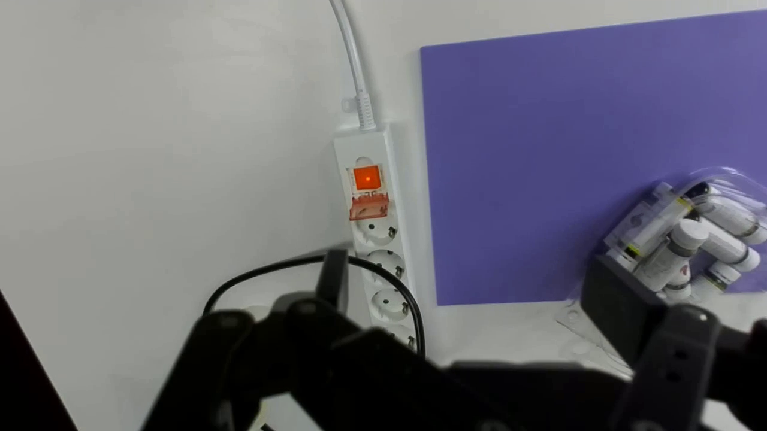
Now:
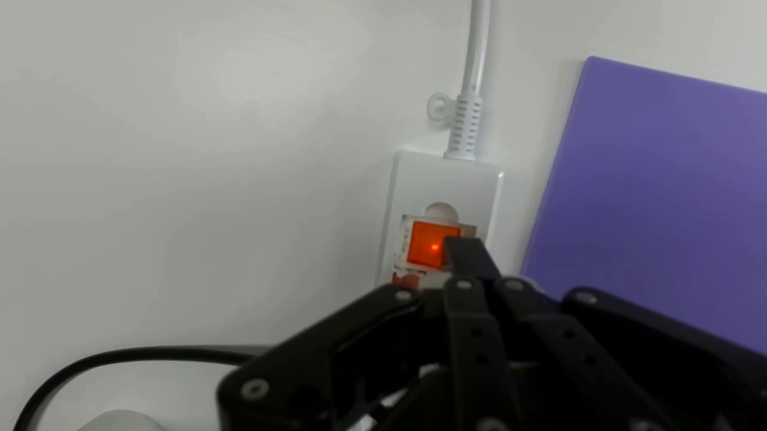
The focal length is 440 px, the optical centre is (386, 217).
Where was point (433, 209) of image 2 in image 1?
[359, 160]
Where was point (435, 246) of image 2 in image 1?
[368, 178]
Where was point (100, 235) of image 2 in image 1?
[205, 222]
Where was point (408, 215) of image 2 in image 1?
[349, 167]
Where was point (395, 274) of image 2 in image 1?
[354, 197]
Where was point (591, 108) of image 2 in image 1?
[431, 74]
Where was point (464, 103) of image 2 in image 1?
[358, 100]
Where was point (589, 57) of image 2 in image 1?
[422, 47]
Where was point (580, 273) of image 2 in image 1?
[458, 164]
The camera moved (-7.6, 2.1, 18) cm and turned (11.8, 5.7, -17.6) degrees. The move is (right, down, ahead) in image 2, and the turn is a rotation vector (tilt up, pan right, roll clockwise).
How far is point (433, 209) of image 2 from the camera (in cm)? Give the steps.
Same point in image 1: (359, 160)
Lens distortion: small
Corrected for the turn = (359, 160) rotated by (-11.8, -5.7, 17.6) degrees = (320, 237)
Disparity in x = 320 - 433 = -113 px
Pixels from centre = 320 - 386 = -66 px
Depth = (focal length * move right - pixels from centre * move ahead) / disparity = (440 * (-7.6) - (-66) * 18) / (-113) = (-3344 - (-1188)) / (-113) = -2156 / (-113) = 19.1 cm
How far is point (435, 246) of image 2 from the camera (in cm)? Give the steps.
Same point in image 1: (368, 178)
Lens distortion: small
Corrected for the turn = (368, 178) rotated by (-11.8, -5.7, 17.6) degrees = (323, 257)
Disparity in x = 323 - 435 = -112 px
Pixels from centre = 323 - 386 = -63 px
Depth = (focal length * move right - pixels from centre * move ahead) / disparity = (440 * (-7.6) - (-63) * 18) / (-112) = (-3344 - (-1134)) / (-112) = -2210 / (-112) = 19.7 cm
